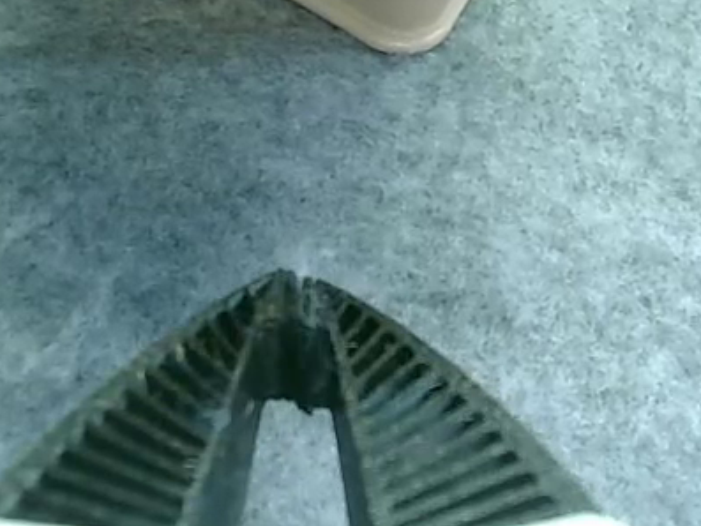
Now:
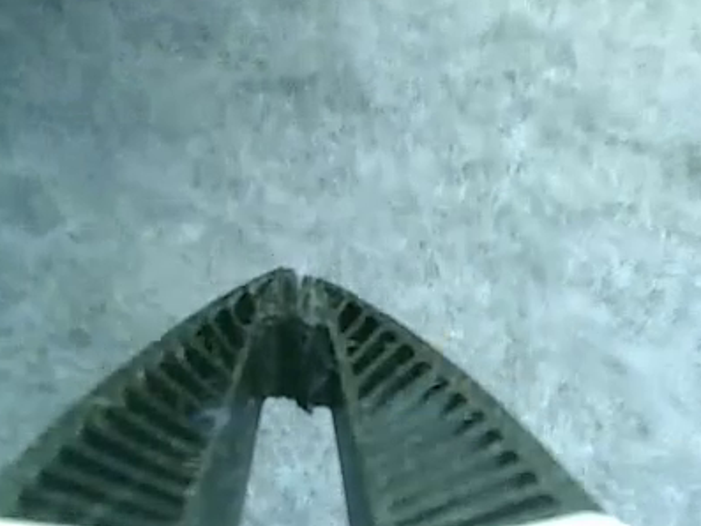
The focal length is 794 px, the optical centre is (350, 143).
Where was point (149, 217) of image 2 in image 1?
[300, 428]
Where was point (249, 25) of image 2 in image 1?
[403, 240]
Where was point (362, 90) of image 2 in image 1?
[504, 310]
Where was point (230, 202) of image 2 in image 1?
hidden
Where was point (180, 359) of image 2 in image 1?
on the gripper
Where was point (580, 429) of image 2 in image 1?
out of view
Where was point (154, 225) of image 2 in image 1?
[305, 436]
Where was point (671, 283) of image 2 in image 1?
out of view
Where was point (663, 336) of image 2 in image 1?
out of view
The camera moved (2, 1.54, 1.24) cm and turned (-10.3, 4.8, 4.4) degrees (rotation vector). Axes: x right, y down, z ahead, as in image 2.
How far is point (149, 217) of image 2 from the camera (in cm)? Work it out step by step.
In image 1: (300, 428)
Lens distortion: small
With the camera's turn undone = (300, 428) rotated by (10.3, -4.8, -4.4) degrees = (252, 282)
Parallax in x = 252 - 149 = 103 px
Pixels from centre = 252 - 350 = -98 px
Depth = (focal length * move right - pixels from centre * move ahead) / parallax = (794 * 2 - (-98) * 1.24) / 103 = (1588 - (-121.52)) / 103 = 1709.52 / 103 = 16.6 cm
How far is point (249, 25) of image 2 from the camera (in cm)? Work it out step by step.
In image 1: (403, 240)
Lens distortion: small
With the camera's turn undone = (403, 240) rotated by (10.3, -4.8, -4.4) degrees = (338, 95)
Parallax in x = 338 - 249 = 89 px
Pixels from centre = 338 - 350 = -12 px
Depth = (focal length * move right - pixels from centre * move ahead) / parallax = (794 * 2 - (-12) * 1.24) / 89 = (1588 - (-14.88)) / 89 = 1602.88 / 89 = 18.0 cm
